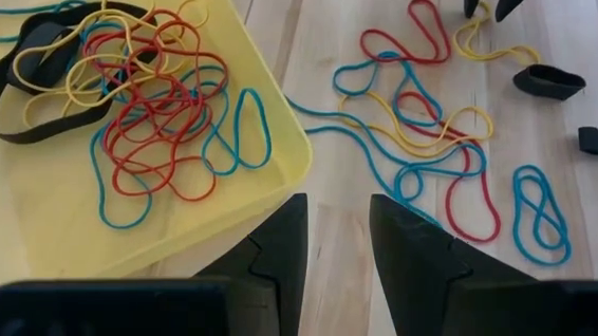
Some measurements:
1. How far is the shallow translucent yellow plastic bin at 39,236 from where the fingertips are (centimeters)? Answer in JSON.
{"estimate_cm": 20.9}
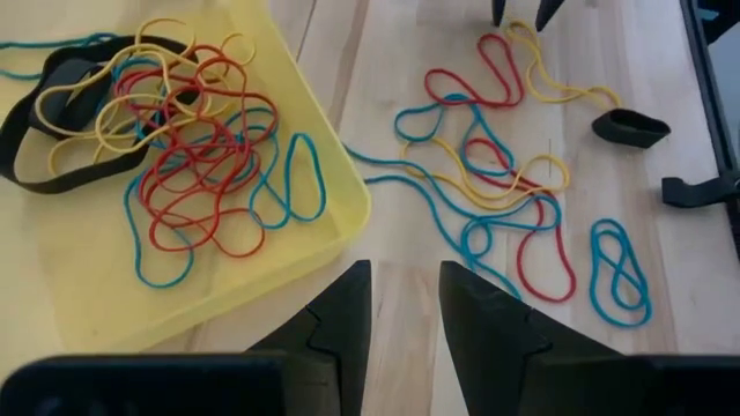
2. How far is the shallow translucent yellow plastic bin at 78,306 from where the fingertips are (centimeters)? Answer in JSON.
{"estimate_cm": 20.4}
